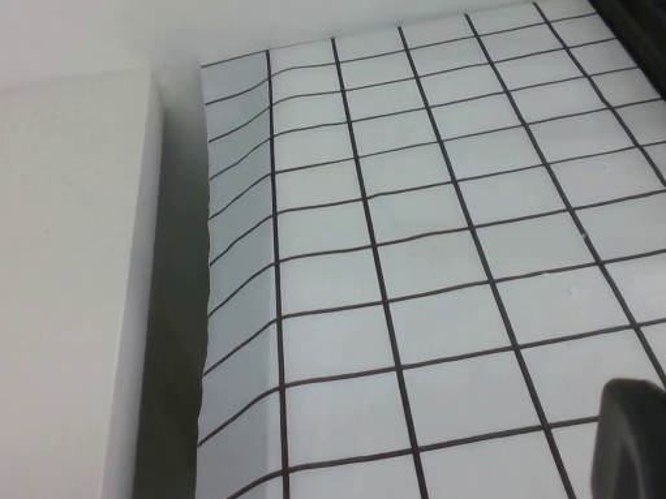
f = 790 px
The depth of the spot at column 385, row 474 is 0.272 metres.
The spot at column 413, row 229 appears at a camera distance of 0.371 metres.
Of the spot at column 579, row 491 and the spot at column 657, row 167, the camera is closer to the spot at column 579, row 491.
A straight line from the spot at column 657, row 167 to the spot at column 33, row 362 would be 0.299 metres long.
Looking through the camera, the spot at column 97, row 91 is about 0.530 metres away.
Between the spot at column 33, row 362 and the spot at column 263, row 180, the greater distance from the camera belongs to the spot at column 263, row 180.
